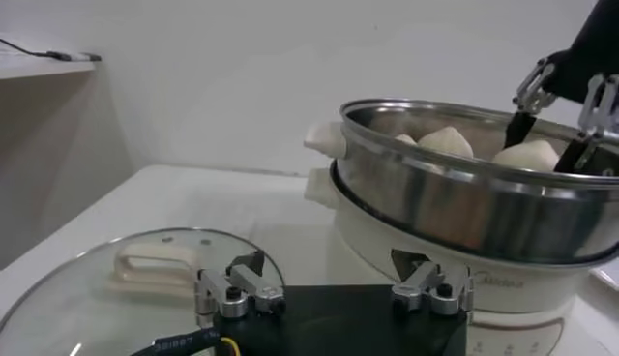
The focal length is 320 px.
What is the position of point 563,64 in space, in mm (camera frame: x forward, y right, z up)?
(316, 252, 117)

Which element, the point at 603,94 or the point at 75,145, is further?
the point at 75,145

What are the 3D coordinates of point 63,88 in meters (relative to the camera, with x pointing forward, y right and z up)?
(0.655, -0.519, 0.192)

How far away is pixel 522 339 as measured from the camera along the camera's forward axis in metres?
0.272

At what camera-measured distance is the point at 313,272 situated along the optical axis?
1.422 feet

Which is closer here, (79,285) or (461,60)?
(79,285)

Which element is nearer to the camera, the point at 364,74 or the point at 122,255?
the point at 122,255

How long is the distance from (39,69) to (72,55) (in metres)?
0.093

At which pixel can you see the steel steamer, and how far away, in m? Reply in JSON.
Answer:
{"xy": [464, 209], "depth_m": 0.235}

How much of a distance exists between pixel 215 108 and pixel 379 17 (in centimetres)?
37.3

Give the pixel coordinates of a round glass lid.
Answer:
(97, 289)

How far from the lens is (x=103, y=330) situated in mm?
319

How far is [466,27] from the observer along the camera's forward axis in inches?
23.35

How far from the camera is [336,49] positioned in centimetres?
61.8

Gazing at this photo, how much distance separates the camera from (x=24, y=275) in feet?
1.241

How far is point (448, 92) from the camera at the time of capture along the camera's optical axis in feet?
2.102

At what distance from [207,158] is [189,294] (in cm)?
42.2

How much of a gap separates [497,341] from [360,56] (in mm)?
522

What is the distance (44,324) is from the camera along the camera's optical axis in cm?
31.9
